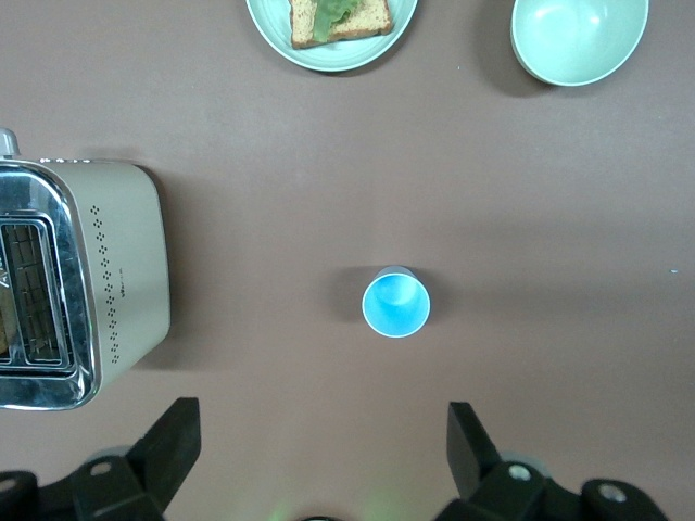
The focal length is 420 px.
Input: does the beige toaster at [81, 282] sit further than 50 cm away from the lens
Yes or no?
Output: no
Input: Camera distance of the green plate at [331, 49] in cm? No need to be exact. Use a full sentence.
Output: In this image, the depth of the green plate at [331, 49] is roughly 49 cm.
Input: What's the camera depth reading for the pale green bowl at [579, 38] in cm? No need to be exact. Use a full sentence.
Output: The photo places the pale green bowl at [579, 38] at a depth of 47 cm.
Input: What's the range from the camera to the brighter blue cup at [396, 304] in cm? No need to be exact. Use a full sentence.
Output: The distance from the camera to the brighter blue cup at [396, 304] is 56 cm.
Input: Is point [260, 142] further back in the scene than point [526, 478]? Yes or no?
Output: yes
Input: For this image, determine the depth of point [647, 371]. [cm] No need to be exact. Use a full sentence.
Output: From the viewpoint of this photo, point [647, 371] is 57 cm away.
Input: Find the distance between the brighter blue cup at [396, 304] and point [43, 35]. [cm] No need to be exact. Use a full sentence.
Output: A string stretched from the brighter blue cup at [396, 304] to point [43, 35] would measure 55 cm.
